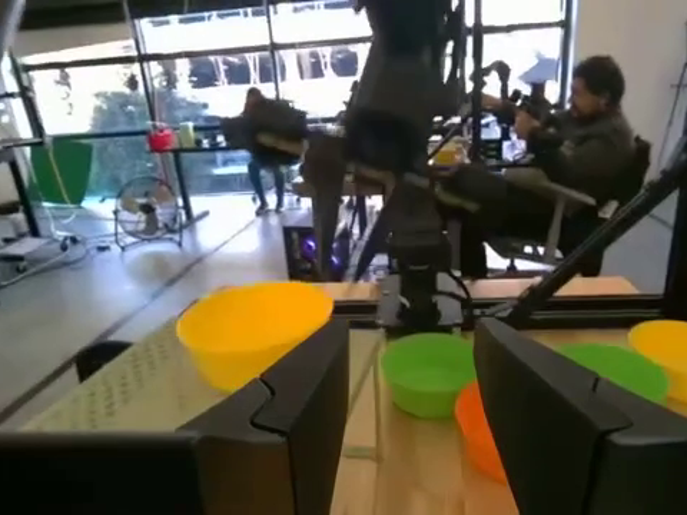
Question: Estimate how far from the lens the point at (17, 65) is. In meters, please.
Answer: 4.32m

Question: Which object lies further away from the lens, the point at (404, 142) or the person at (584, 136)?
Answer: the person at (584, 136)

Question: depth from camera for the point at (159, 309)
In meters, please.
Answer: 2.79m

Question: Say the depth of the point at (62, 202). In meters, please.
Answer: 4.55m

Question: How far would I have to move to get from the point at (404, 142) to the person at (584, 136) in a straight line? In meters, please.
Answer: 1.91m

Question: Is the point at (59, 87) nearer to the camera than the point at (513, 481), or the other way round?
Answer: the point at (513, 481)

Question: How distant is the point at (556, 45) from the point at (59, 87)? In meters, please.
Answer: 4.29m

